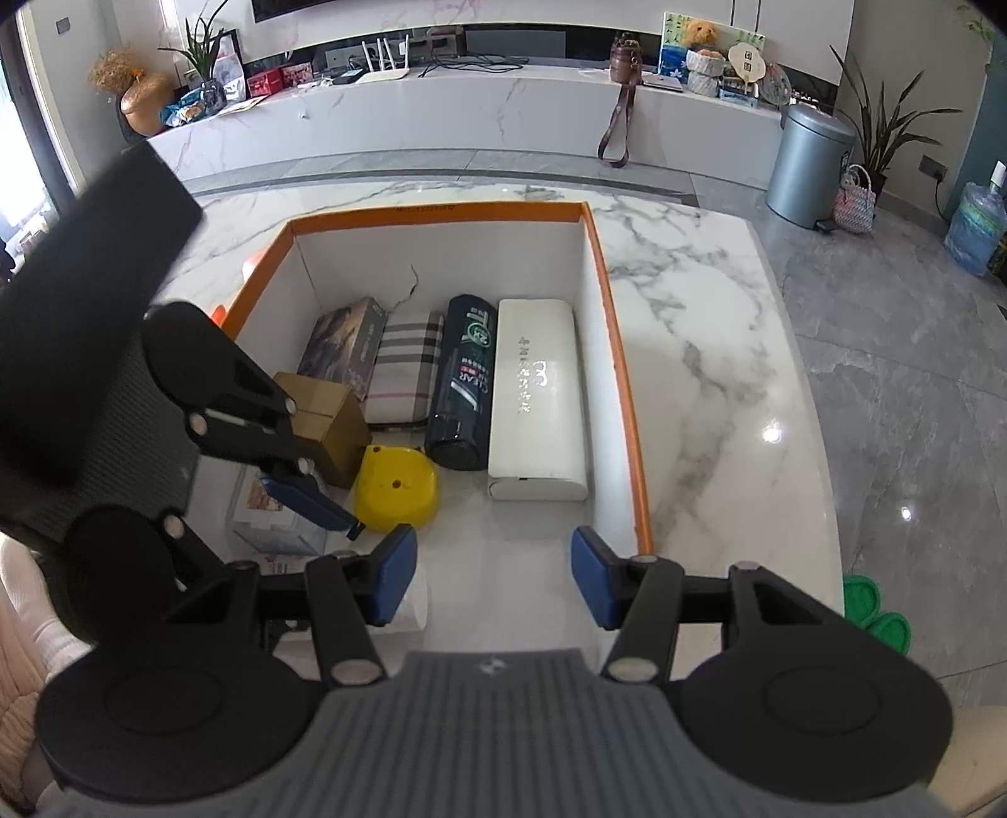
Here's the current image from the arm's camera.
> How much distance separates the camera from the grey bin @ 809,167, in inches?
43.4 inches
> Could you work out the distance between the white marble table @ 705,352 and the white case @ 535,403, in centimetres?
16.9 centimetres
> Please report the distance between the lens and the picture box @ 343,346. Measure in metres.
0.322 metres
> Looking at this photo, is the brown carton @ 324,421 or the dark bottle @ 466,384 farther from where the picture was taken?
the dark bottle
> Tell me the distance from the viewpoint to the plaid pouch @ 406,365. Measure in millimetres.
333 millimetres
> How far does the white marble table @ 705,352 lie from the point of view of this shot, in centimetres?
36.4 centimetres
